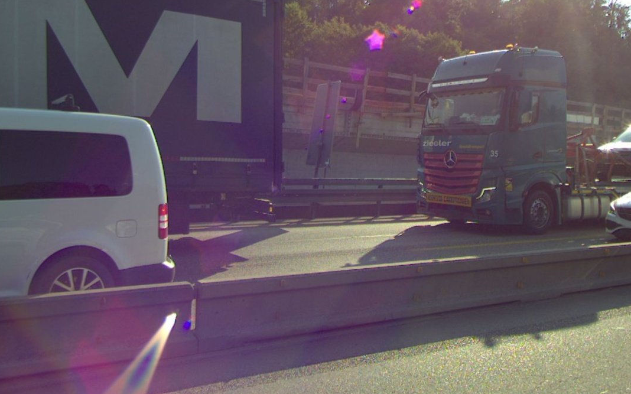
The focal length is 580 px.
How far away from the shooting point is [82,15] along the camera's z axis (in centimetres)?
732

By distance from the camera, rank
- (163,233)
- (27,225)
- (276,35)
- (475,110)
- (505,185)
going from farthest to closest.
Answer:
(475,110), (505,185), (276,35), (163,233), (27,225)

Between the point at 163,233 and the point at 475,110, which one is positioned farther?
the point at 475,110

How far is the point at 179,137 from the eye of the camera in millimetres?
5327

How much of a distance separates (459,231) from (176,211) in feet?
25.2

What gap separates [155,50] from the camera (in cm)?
788

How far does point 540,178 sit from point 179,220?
991 cm

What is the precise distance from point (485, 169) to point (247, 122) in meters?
5.42

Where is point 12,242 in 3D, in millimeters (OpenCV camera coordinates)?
(-2328, 334, 4414)

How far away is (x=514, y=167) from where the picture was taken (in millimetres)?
11956

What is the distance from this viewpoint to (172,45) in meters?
7.99

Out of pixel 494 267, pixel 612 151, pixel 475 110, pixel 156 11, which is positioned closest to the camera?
pixel 494 267

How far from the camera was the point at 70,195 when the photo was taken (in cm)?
469

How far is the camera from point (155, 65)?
7929 millimetres

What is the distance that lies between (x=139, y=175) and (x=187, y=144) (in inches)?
54.7

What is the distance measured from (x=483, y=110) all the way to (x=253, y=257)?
243 inches

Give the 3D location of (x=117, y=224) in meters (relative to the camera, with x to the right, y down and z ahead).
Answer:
(-1.67, 0.22, 4.88)

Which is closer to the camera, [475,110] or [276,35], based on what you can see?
[276,35]

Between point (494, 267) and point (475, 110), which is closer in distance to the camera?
point (494, 267)

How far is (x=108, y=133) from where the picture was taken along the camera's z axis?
4966mm

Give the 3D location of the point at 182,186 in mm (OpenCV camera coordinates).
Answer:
(-1212, -89, 5236)

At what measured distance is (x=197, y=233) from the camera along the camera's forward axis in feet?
17.6

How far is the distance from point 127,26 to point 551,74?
8891 mm
